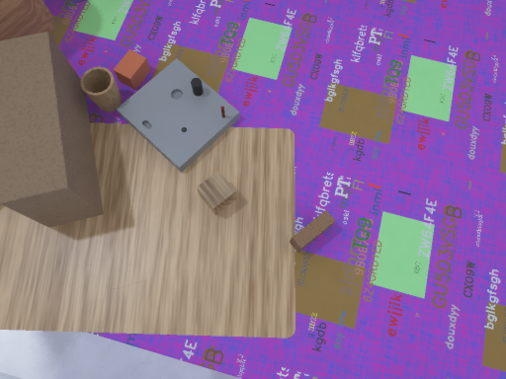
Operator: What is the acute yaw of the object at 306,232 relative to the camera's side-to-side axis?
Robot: 38 degrees
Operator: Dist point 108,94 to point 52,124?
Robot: 11.6cm
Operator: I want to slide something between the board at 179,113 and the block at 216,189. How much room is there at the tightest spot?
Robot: 4.5cm
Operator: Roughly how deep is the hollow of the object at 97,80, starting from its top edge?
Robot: 5.2cm
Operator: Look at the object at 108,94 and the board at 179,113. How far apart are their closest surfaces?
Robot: 0.9cm
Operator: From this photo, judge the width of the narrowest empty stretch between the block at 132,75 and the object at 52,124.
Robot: 5.5cm
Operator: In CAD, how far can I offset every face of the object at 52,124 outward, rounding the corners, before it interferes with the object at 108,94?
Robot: 1.2cm
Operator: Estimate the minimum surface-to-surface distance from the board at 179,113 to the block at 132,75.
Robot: 1.6cm
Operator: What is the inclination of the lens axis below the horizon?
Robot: 72 degrees
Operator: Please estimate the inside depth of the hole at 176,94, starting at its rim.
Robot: 0.7cm
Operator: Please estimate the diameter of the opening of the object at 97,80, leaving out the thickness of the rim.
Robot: 3.9cm
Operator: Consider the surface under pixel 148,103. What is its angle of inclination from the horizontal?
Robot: 0 degrees
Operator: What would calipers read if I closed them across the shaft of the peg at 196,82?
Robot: 1.6cm
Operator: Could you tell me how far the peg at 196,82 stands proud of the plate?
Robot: 2.5cm
